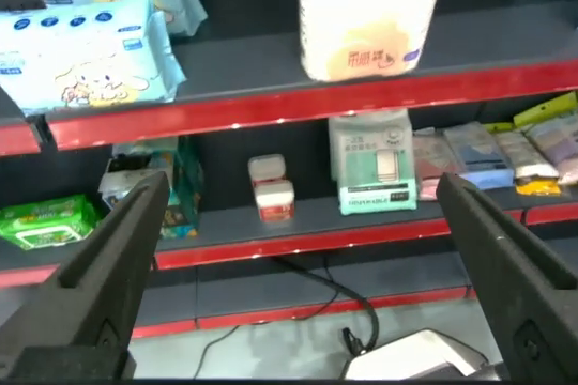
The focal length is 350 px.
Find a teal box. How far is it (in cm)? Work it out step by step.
Location: (370, 145)
Endpoints: (370, 124), (378, 210)
Apparent span = √((378 - 370)² + (210 - 124)²) = 86 px
True span ≈ 19.8 cm
Depth = focal length × true span / apparent span = 350 × 19.8 / 86 = 80.6 cm
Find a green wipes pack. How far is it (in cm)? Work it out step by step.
Location: (55, 222)
Endpoints: (40, 202), (48, 245)
Apparent span = √((48 - 40)² + (245 - 202)²) = 44 px
True span ≈ 9.9 cm
Depth = focal length × true span / apparent span = 350 × 9.9 / 44 = 78.8 cm
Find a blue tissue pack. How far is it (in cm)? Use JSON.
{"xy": [76, 57], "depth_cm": 39.2}
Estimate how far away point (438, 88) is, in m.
0.47
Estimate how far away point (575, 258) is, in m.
1.11
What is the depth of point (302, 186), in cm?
85.6
